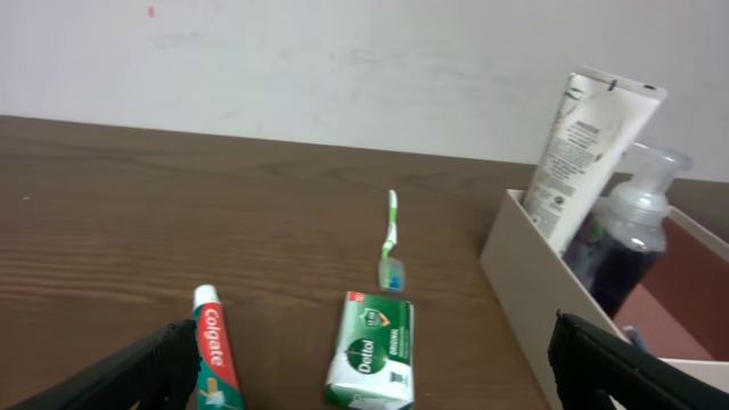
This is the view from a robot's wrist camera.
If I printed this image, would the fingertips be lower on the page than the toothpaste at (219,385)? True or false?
false
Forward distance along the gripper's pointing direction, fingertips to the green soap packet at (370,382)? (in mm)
90
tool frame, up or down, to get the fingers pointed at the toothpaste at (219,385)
down
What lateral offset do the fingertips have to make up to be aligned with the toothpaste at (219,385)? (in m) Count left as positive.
0.092
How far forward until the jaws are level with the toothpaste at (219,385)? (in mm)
85
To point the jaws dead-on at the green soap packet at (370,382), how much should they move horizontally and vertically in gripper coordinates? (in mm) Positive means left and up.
[-2, -132]
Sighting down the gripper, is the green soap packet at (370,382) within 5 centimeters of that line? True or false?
false
